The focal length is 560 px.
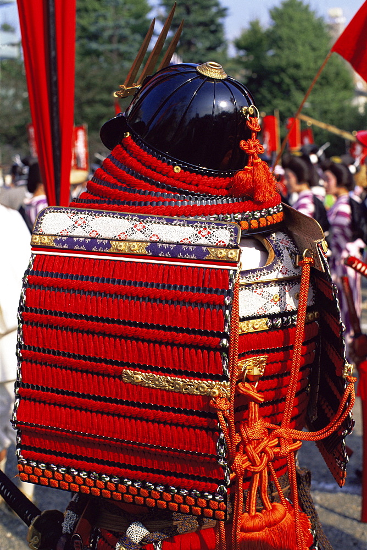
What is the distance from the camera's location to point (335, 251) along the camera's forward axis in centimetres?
555

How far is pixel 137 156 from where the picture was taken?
63.3 inches

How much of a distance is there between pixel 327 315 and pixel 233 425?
47 centimetres

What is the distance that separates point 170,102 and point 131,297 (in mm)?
589

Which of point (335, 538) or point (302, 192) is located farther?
point (302, 192)

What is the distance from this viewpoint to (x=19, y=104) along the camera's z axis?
2948cm

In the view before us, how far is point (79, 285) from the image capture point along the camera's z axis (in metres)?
1.40

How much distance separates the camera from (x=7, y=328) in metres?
2.72

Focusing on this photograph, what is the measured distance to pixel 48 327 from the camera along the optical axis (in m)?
1.42

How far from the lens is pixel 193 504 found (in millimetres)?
1365

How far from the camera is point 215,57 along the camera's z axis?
3444cm

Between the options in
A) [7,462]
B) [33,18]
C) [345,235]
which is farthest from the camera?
[345,235]

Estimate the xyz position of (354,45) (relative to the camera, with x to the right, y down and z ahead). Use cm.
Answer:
(82, -110, 268)

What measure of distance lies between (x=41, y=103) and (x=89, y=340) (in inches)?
75.0

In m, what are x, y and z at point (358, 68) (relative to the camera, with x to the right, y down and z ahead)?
(0.84, -0.99, 2.68)

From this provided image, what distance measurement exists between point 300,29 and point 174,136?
43.7 m

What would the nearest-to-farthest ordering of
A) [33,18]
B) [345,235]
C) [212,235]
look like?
[212,235] < [33,18] < [345,235]

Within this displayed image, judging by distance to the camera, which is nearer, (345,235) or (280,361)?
(280,361)

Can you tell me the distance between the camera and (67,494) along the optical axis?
3.60 meters

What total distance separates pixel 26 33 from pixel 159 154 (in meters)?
1.66

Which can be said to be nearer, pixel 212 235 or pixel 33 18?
pixel 212 235

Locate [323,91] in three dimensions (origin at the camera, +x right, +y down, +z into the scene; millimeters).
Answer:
(9491, -12426, 37688)

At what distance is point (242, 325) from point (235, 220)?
294mm
